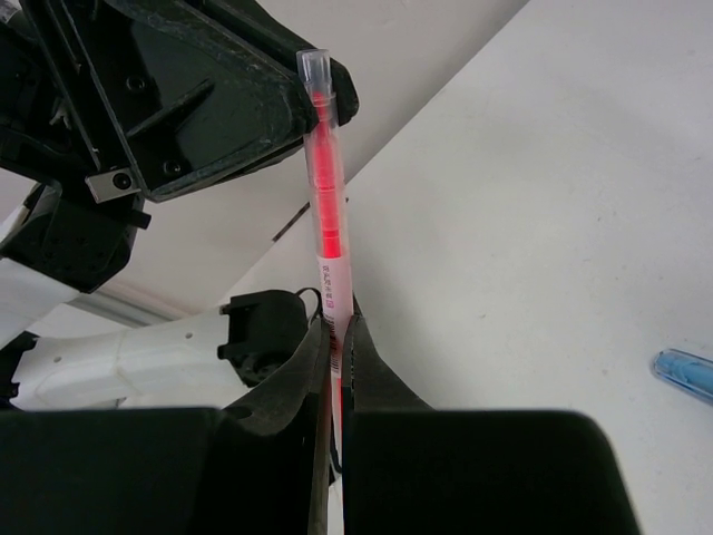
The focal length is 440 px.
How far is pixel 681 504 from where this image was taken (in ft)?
0.84

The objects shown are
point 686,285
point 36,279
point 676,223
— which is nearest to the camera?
point 36,279

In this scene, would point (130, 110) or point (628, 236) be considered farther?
point (628, 236)

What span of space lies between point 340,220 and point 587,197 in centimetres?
33.2

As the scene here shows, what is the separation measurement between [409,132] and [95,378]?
474 millimetres

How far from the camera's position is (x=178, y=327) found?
15.94 inches

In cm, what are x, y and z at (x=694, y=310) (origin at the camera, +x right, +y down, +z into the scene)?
(22.7, 2.7, 29.4)

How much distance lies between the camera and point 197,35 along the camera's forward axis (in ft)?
0.39

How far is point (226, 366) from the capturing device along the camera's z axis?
1.260 ft

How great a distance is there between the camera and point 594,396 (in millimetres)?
312

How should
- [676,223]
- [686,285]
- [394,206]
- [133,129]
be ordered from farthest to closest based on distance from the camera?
[394,206]
[676,223]
[686,285]
[133,129]

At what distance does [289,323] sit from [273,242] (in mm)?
345

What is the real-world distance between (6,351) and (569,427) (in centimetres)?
49.5

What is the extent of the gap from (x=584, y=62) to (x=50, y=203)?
1.614 ft

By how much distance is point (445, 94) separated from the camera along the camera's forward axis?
0.59 m

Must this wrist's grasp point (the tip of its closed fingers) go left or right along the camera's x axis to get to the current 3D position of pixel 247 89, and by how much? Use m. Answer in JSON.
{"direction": "left", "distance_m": 0.024}

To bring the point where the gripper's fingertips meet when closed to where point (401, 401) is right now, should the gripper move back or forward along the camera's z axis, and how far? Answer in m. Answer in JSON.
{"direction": "back", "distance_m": 0.070}

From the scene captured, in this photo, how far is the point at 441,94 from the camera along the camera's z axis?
23.55 inches

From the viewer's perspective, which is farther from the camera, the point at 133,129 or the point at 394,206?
the point at 394,206

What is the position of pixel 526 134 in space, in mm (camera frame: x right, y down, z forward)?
(178, -144, 464)

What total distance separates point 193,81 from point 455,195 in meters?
0.40

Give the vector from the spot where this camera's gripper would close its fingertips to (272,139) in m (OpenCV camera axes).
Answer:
(-0.017, -0.053, -0.034)

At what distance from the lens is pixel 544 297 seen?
0.37 meters

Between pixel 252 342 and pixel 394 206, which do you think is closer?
pixel 252 342

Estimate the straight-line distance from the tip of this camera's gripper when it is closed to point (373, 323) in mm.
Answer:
349

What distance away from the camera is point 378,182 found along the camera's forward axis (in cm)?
60.9

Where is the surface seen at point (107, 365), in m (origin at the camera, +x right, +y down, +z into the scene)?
(-0.222, 0.084, 0.386)
